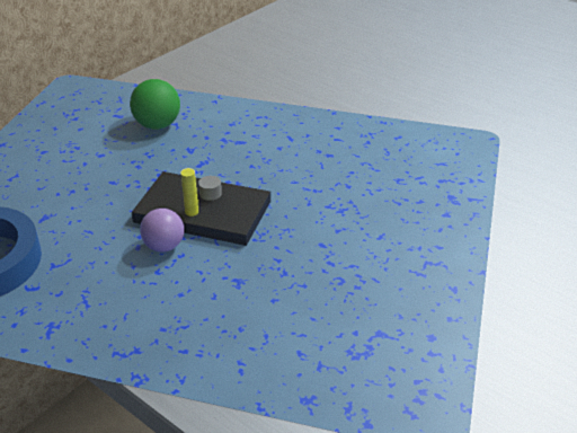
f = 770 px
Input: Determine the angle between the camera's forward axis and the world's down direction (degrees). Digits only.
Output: 52
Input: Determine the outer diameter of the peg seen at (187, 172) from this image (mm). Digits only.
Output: 13
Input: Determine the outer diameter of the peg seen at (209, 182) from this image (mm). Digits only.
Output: 22
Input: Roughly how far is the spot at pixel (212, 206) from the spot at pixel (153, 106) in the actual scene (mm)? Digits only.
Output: 165
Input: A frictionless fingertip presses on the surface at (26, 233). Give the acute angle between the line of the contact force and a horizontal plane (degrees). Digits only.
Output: 90
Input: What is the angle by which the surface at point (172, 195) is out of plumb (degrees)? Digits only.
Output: 90
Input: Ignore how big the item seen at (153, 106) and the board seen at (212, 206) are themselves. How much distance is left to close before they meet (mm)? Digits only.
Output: 84
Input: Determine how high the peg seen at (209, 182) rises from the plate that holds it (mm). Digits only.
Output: 14
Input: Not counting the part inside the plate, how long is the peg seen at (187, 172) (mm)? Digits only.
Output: 46
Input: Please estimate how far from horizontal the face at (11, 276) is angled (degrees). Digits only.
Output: 90
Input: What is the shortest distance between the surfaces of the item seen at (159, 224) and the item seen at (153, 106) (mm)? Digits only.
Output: 169
